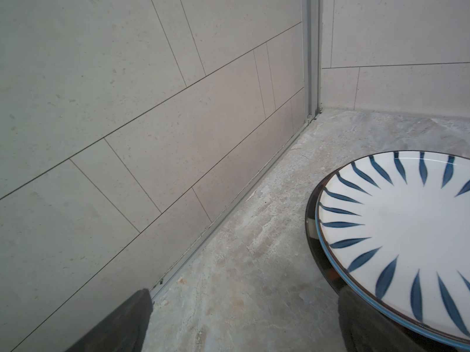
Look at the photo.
* **the striped plate located at (428, 237) ahead of fingertips along the gripper's pointing direction:** 8 centimetres
* **the striped plate located at (428, 237) side-to-side offset from the jaws:** 17 centimetres to the right
